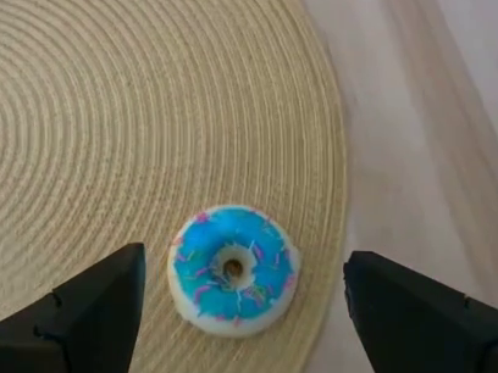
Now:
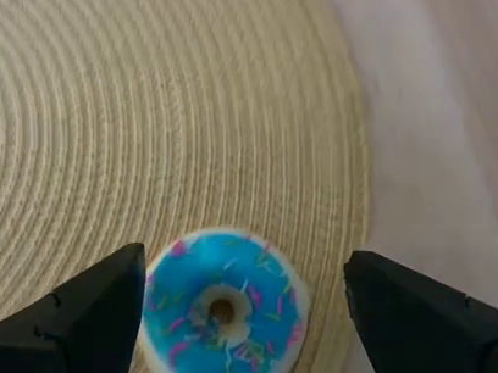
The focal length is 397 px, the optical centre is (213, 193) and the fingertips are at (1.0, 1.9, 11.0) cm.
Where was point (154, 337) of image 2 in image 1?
[183, 281]
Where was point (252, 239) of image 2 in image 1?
[256, 213]
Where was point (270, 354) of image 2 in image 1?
[270, 294]
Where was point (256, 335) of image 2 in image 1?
[259, 281]
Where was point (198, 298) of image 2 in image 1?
[216, 254]
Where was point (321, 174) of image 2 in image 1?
[310, 167]
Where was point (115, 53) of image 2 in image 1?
[149, 69]
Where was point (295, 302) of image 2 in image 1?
[289, 259]
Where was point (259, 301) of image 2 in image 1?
[262, 256]
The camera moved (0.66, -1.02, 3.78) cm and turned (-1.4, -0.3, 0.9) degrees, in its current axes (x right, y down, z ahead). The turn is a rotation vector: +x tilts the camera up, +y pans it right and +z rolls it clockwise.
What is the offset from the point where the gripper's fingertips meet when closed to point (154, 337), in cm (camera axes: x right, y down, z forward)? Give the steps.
Match in image 1: (183, 281)
Lens distortion: small
Without the rotation = (183, 281) rotated by (1.4, 0.3, -0.9) degrees = (187, 271)
Parallax in y = 271 - 337 = -66 px
Pixels from centre = 271 - 193 = 78 px
Depth = (focal length * move down - pixels from centre * move ahead) / parallax = (397 * (-1.02) - 78 * 3.78) / (-66) = (-404.94 - 294.84) / (-66) = -699.78 / (-66) = 10.6 cm
Right of the camera = (x - centre x) * depth / focal length = (154 - 213) * 10.6 / 397 = -1.6 cm
Down from the camera = (y - centre y) * depth / focal length = (337 - 193) * 10.6 / 397 = 3.8 cm
Offset = (right, down, depth) - fingertips = (-1.6, 3.8, 10.6) - (1.0, 1.9, 11.0) = (-2.6, 1.9, -0.4) cm
Between the fingers? maybe
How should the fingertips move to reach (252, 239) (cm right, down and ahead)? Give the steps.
Match in image 1: (256, 213)
Lens distortion: small
Without the rotation = (256, 213) rotated by (1.4, 0.3, -0.9) degrees = (258, 203)
Parallax in y = 203 - 239 = -36 px
Pixels from centre = 203 - 193 = 10 px
Depth = (focal length * move down - pixels from centre * move ahead) / parallax = (397 * (-1.02) - 10 * 3.78) / (-36) = (-404.94 - 37.8) / (-36) = -442.74 / (-36) = 12.3 cm
Right of the camera = (x - centre x) * depth / focal length = (252 - 213) * 12.3 / 397 = 1.2 cm
Down from the camera = (y - centre y) * depth / focal length = (239 - 193) * 12.3 / 397 = 1.4 cm
Offset = (right, down, depth) - fingertips = (1.2, 1.4, 12.3) - (1.0, 1.9, 11.0) = (0.2, -0.5, 1.3) cm
Between the fingers? maybe
